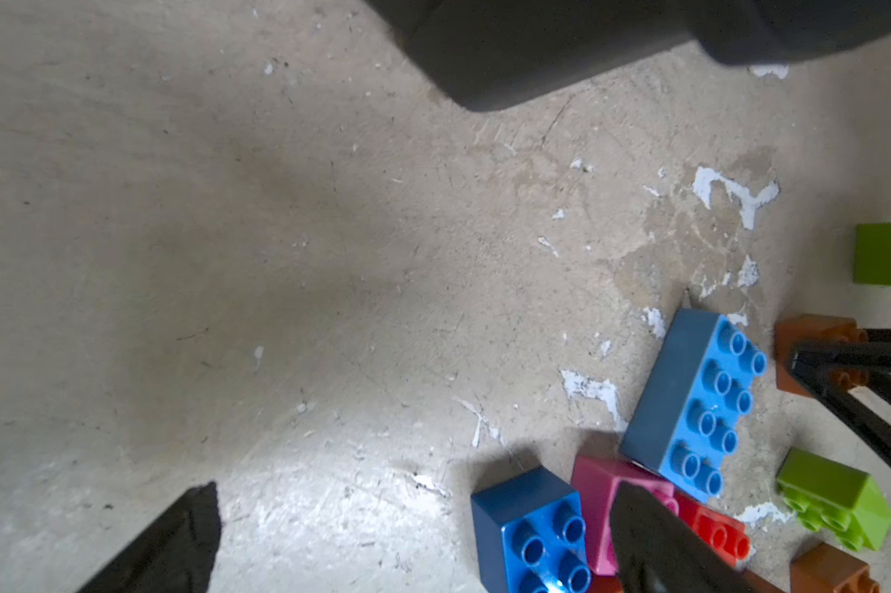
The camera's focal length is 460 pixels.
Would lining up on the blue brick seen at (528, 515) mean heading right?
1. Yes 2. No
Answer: 1
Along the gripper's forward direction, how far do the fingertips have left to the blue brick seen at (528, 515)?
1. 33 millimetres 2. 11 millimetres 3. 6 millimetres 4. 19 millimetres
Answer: 1
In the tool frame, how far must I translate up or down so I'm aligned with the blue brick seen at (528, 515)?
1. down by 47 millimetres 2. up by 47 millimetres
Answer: 1
